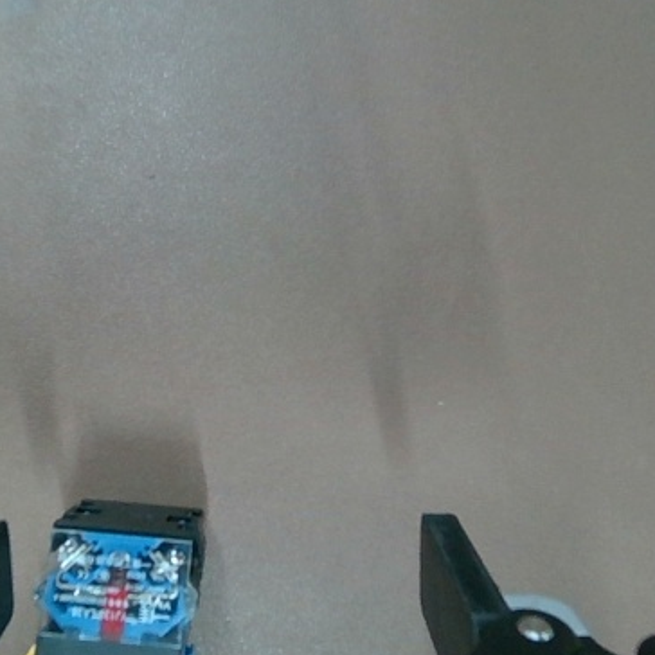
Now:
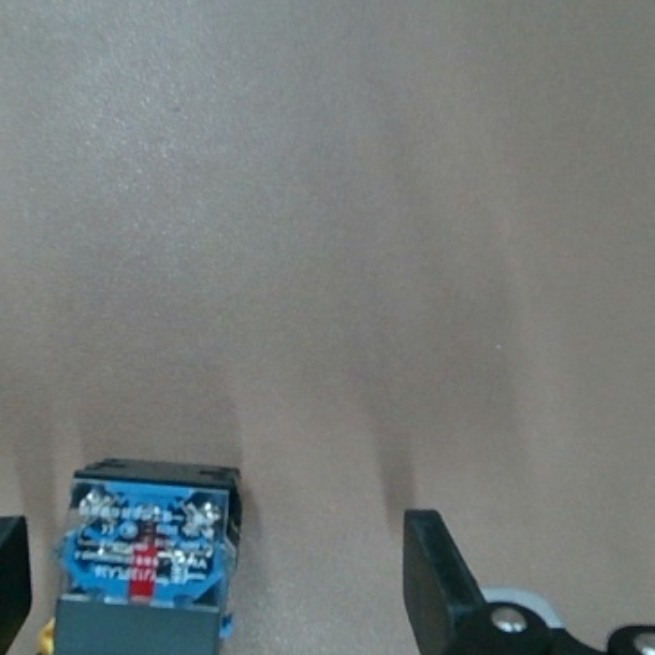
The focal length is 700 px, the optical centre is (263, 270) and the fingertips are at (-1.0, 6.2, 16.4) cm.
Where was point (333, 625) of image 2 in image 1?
[285, 649]
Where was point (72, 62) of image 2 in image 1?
[55, 128]
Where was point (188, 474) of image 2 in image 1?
[156, 521]
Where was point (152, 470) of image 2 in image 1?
[124, 517]
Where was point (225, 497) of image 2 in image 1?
[189, 546]
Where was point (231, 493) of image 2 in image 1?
[194, 542]
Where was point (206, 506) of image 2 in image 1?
[171, 553]
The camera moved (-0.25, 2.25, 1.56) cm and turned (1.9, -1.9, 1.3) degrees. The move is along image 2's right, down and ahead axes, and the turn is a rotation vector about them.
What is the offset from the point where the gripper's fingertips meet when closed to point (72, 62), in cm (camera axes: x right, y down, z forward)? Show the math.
Match in image 1: (55, 128)
Lens distortion: small
With the camera's turn undone = (55, 128) rotated by (-1.9, 1.9, -1.3) degrees = (78, 158)
Parallax in y = 158 - 62 = 96 px
Pixels from centre = 158 - 270 = -112 px
Depth = (focal length · move down - pixels from centre · move ahead) / parallax = (700 · 2.25 - (-112) · 1.56) / 96 = (1575 - (-174.72)) / 96 = 1749.72 / 96 = 18.2 cm
Right of the camera = (x - centre x) · depth / focal length = (72 - 263) · 18.2 / 700 = -5.0 cm
Down from the camera = (y - centre y) · depth / focal length = (62 - 270) · 18.2 / 700 = -5.4 cm
Offset = (right, down, depth) - fingertips = (-5.0, -5.4, 18.2) - (-1.0, 6.2, 16.4) = (-4.0, -11.6, 1.8) cm
If I closed now, would that point be between the fingertips? no
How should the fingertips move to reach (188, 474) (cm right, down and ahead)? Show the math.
Match in image 1: (156, 521)
Lens distortion: small
With the camera's turn undone = (156, 521) rotated by (-1.9, 1.9, -1.3) degrees = (184, 548)
Parallax in y = 548 - 474 = 74 px
Pixels from centre = 548 - 270 = 278 px
Depth = (focal length · move down - pixels from centre · move ahead) / parallax = (700 · 2.25 - 278 · 1.56) / 74 = (1575 - 433.68) / 74 = 1141.32 / 74 = 15.4 cm
Right of the camera = (x - centre x) · depth / focal length = (188 - 263) · 15.4 / 700 = -1.6 cm
Down from the camera = (y - centre y) · depth / focal length = (474 - 270) · 15.4 / 700 = 4.5 cm
Offset = (right, down, depth) - fingertips = (-1.6, 4.5, 15.4) - (-1.0, 6.2, 16.4) = (-0.6, -1.7, -1.0) cm
If I closed now, would that point be between the fingertips? maybe
